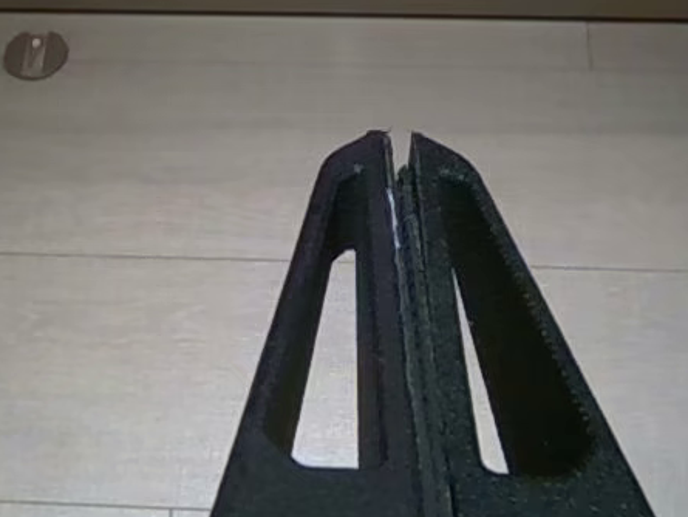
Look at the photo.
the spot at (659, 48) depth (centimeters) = 89.7
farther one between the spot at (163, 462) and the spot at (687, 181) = spot at (687, 181)
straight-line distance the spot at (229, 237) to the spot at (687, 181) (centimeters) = 38.0
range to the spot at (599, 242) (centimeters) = 81.3
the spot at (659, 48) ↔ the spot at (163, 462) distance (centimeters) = 55.6
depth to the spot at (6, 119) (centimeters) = 86.0
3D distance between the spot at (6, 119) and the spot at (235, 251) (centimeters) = 24.2
